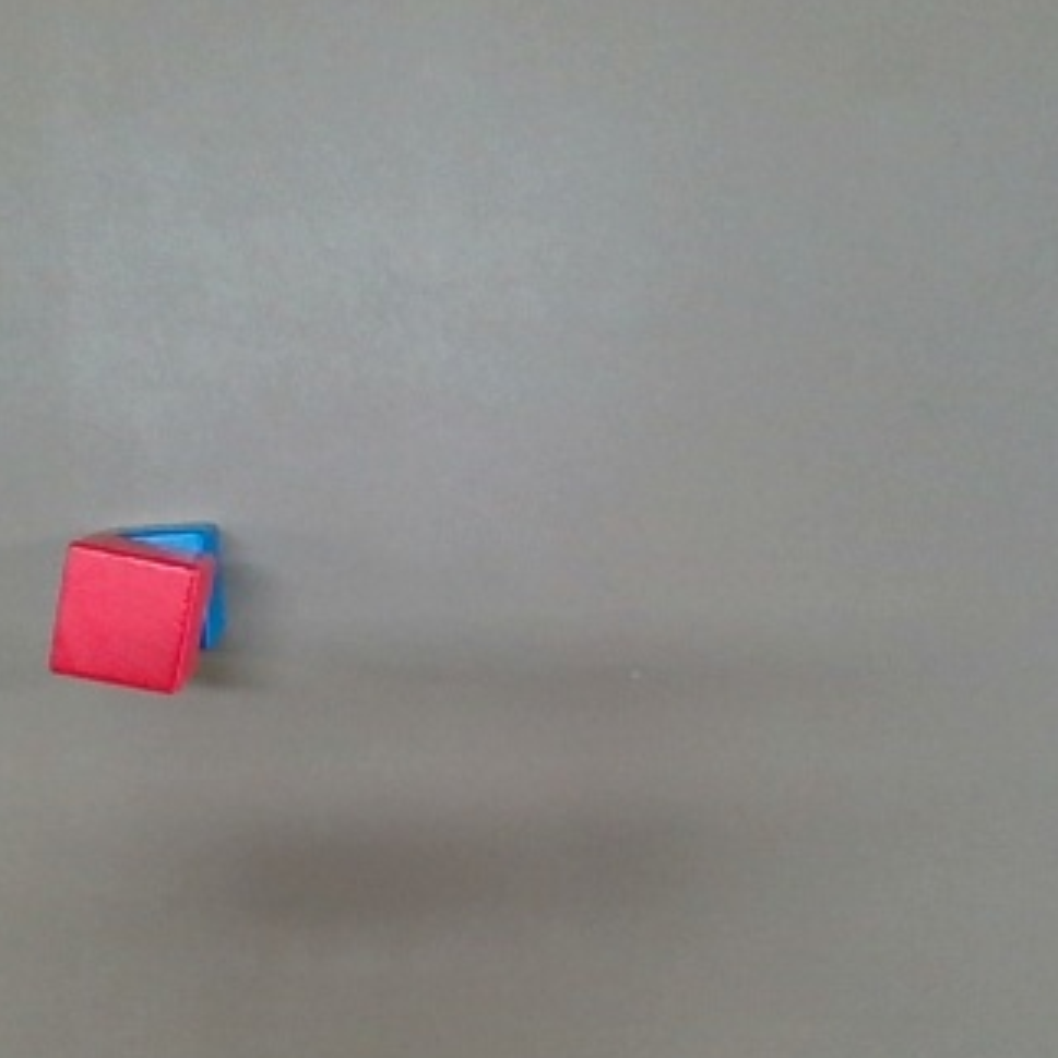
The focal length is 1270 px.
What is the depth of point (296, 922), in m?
0.585
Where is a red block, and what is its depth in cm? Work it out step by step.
Position in the image: (129, 610)
Edges: (56, 602), (201, 626)
Apparent size = √((201 − 56)² + (626 − 602)²) = 147 px
True size ≈ 5.3 cm
Distance from the camera = focal length × true size ÷ apparent size = 1270 × 5.3 ÷ 147 = 45.8 cm
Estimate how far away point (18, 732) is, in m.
0.571
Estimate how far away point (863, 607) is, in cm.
56.0
